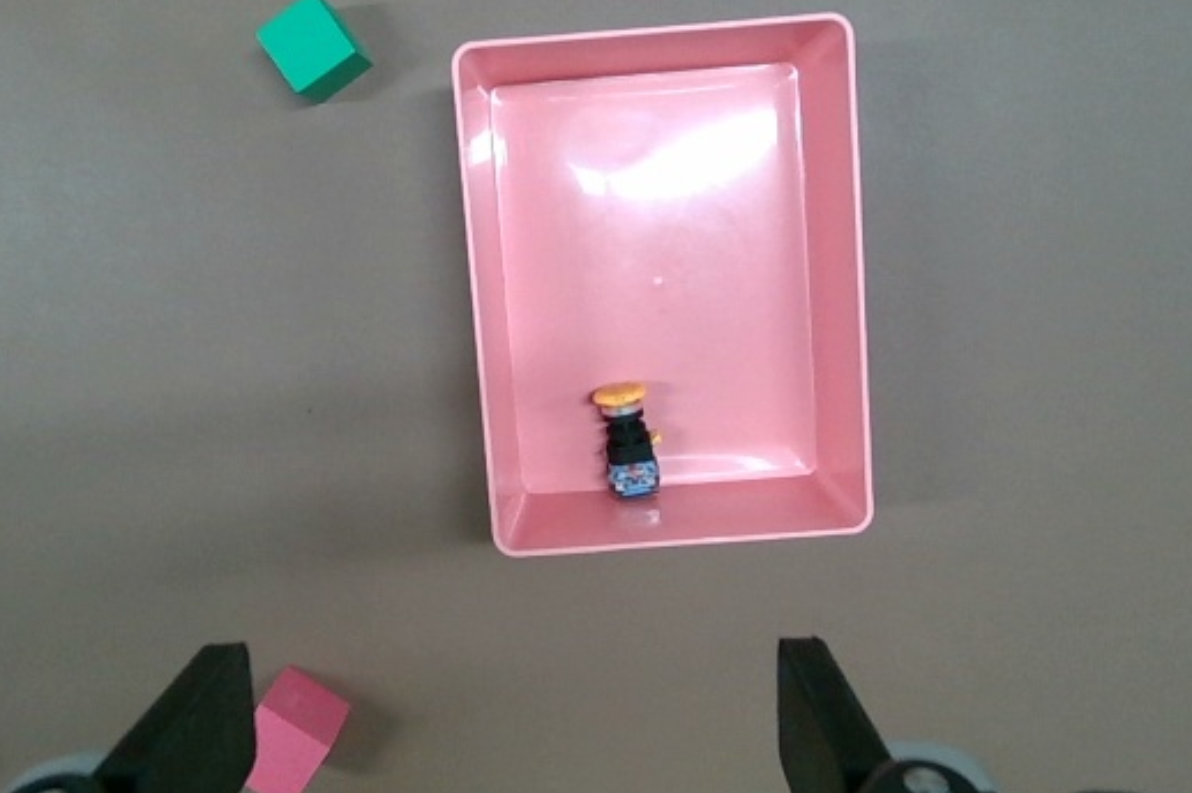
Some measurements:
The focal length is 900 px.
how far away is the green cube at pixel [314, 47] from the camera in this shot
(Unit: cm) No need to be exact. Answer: Approximately 59cm.
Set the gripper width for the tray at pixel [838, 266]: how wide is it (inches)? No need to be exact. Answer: About 10in, judging by the image.
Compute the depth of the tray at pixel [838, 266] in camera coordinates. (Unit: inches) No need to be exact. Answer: About 23in from the camera.
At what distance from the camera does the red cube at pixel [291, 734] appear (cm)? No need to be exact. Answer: The depth is 63cm.
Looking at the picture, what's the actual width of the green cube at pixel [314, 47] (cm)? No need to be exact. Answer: Close to 5cm.
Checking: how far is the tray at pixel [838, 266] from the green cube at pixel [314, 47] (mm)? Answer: Roughly 373mm in a straight line.
